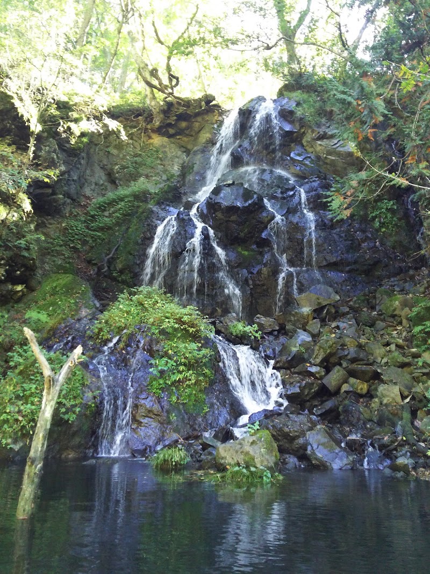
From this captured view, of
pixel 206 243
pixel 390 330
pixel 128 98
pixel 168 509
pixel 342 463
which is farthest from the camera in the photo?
pixel 128 98

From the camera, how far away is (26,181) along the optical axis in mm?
12125

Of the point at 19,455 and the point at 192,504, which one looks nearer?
the point at 192,504

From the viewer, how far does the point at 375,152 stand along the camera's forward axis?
16.7m

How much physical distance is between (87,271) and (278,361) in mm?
7771

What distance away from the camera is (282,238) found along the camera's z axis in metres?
16.0

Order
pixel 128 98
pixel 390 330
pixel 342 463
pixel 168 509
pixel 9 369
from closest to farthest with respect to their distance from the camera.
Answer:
pixel 168 509 → pixel 342 463 → pixel 9 369 → pixel 390 330 → pixel 128 98

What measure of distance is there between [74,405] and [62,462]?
1213 millimetres

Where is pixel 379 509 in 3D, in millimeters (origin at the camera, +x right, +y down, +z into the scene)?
(2014, 2720, 5363)

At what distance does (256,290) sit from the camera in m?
14.9

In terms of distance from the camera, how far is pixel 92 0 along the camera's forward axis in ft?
68.1

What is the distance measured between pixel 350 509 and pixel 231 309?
9427mm

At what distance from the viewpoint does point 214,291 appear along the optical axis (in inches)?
576

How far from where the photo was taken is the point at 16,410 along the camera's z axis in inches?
345

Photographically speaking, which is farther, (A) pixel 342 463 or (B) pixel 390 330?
(B) pixel 390 330

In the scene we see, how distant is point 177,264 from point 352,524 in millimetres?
11341

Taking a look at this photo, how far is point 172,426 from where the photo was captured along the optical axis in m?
9.49

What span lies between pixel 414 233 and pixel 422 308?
5226 mm

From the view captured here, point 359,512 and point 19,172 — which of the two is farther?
point 19,172

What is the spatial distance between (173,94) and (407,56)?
11223 millimetres

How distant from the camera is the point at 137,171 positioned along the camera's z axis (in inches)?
820

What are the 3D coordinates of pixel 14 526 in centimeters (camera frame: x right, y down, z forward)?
(-198, 236, 432)

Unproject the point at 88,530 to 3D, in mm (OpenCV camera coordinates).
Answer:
(-1257, 2412, 4355)
